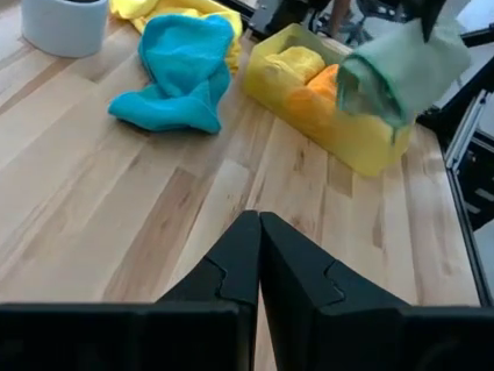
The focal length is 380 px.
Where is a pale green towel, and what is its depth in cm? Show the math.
Position in the image: (399, 72)
Opposite edges: (383, 37), (421, 111)
Size in the image = sqrt((421 - 383)^2 + (111 - 37)^2) = 83 px
True size: about 10.4 cm
Depth = focal length * true size / size in the image = 380 * 10.4 / 83 = 47.6 cm
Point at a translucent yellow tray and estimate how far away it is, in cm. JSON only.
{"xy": [356, 136], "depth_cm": 52.1}
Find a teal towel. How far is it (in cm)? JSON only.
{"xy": [185, 41], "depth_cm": 52.1}
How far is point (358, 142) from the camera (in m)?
0.52
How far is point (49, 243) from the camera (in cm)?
31.0
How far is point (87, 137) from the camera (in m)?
0.40
